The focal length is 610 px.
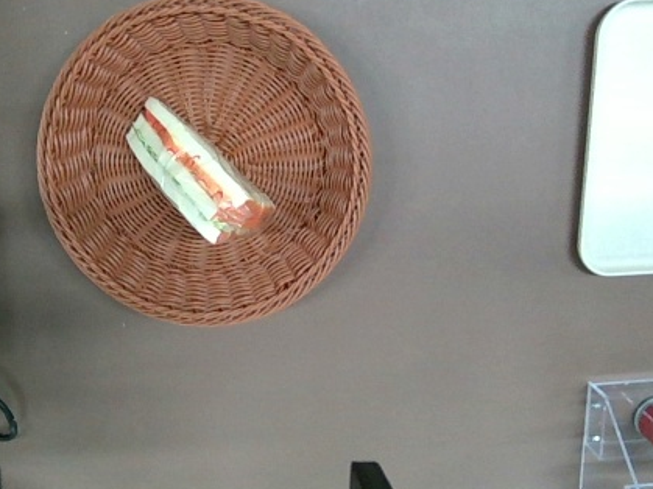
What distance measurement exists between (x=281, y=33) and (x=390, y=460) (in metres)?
0.466

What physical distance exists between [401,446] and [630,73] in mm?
441

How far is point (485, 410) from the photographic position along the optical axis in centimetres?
67.8

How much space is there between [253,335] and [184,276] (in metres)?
0.100

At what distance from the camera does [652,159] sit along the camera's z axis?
0.618 metres

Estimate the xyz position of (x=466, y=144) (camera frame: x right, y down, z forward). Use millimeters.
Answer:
(134, -97, 598)

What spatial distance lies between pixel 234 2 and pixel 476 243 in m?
0.330

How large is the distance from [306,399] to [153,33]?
39.8 cm

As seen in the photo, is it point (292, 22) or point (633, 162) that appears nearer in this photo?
point (292, 22)

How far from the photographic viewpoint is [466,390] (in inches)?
26.34

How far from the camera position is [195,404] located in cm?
63.9

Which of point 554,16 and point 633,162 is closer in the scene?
point 554,16

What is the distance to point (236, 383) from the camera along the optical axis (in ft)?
2.094

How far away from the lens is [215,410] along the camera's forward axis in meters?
0.644

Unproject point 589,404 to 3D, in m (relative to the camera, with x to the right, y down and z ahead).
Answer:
(0.283, 0.173, 0.687)

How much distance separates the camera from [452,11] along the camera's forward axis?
0.563 metres

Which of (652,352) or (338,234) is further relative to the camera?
(652,352)

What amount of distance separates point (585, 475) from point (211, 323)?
463mm

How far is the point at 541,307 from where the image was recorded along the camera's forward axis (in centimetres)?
65.2

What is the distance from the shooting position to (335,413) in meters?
0.660

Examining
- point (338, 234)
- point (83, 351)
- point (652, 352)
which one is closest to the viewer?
point (338, 234)

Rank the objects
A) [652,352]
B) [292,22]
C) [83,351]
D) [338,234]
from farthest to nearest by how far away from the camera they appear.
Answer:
[652,352] > [83,351] > [338,234] > [292,22]

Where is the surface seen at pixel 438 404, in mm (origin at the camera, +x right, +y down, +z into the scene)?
(119, 172, 670)
